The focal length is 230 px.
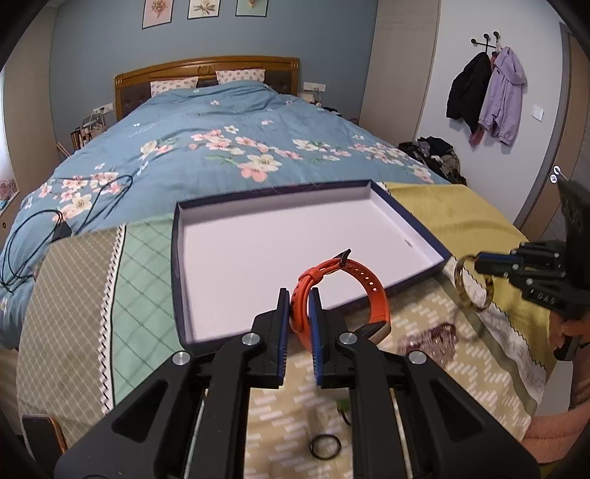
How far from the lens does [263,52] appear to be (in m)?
1.626

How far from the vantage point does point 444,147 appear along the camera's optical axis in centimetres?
139.1

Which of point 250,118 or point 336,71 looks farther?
point 336,71

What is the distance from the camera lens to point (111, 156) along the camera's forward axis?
665 mm

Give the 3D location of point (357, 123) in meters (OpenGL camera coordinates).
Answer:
(0.740, 1.409, -2.489)

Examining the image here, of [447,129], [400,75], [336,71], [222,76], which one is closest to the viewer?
[447,129]

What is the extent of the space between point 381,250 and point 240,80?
1926 mm

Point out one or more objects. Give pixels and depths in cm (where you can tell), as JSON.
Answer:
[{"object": "beaded purple bracelet", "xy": [431, 337]}, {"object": "blue floral duvet", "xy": [240, 125], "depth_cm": 86.8}, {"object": "bangle", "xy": [461, 284]}, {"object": "patterned cloth", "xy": [288, 405], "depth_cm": 13.3}, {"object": "orange watch", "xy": [372, 291], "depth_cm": 14.2}, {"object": "black ring", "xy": [325, 447]}]

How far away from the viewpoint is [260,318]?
9.3 cm

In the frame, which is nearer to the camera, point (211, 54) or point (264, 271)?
point (264, 271)

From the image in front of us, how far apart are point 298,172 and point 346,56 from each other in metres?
2.290

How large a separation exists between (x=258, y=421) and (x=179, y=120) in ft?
3.501

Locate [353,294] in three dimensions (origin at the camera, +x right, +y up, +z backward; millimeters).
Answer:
(56, -57, -218)

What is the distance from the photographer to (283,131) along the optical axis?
0.948 metres

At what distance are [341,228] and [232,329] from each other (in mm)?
188

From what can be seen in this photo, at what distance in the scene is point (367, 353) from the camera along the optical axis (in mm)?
66

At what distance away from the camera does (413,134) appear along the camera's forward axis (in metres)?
1.772

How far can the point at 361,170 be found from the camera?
0.656 meters
